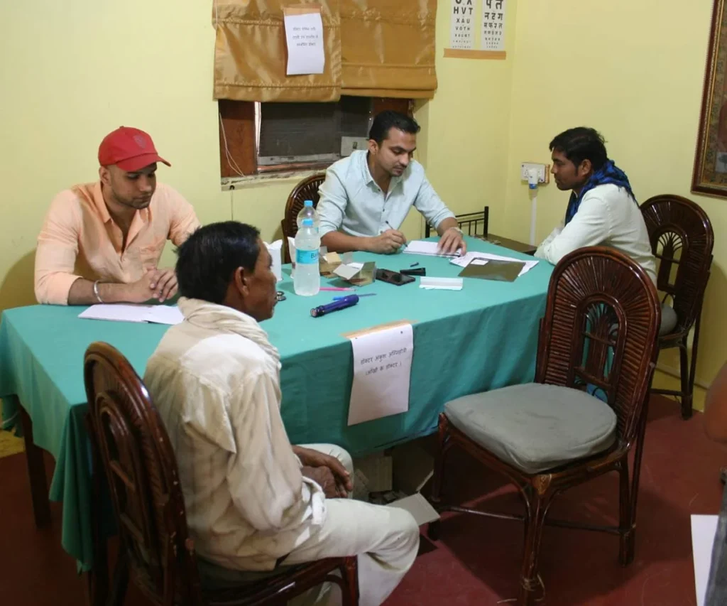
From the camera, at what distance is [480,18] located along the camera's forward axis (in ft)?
11.6

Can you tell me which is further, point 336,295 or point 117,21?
point 117,21

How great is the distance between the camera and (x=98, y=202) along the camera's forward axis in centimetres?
219

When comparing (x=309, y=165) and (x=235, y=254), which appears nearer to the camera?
(x=235, y=254)

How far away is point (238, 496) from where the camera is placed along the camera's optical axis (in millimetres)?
1219

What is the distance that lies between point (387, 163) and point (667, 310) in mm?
1288

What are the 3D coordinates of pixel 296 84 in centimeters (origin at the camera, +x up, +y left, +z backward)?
(98, 30, -305)

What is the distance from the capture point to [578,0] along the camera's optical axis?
3299 mm

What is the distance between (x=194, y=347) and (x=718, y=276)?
250 centimetres

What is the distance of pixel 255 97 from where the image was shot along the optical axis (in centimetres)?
297

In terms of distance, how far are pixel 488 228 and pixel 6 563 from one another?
9.65 feet

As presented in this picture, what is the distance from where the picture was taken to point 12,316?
6.30ft

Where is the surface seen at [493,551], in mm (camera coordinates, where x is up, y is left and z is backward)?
(-749, -392, -2051)

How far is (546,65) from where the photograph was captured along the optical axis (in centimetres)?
353

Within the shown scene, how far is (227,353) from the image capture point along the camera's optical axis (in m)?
1.21

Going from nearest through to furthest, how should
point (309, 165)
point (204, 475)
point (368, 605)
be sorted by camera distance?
point (204, 475), point (368, 605), point (309, 165)

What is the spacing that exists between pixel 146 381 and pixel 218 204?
1.85 m

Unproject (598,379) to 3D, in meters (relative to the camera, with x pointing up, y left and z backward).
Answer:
(-0.22, -0.68, -1.98)

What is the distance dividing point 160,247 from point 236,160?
36.5 inches

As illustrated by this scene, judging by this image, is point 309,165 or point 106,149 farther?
point 309,165

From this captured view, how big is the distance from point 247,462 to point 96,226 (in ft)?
4.30

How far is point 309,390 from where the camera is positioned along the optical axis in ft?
5.82

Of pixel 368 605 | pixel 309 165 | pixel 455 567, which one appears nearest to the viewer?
pixel 368 605
